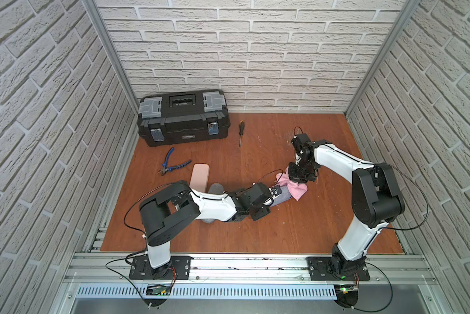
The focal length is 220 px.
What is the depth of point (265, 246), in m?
0.808
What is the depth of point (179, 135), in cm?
102.0
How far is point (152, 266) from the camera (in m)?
0.615
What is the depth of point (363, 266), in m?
0.759
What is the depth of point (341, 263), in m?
0.666
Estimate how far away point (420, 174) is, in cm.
78.7
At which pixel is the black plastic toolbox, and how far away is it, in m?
(201, 115), 0.971 m
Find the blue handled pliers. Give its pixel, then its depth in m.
(164, 169), 0.983 m
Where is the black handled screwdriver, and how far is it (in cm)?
(241, 124), 114.9 cm
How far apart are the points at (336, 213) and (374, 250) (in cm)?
16.8
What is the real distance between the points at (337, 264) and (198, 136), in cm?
72.8
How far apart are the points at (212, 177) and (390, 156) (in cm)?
77.1
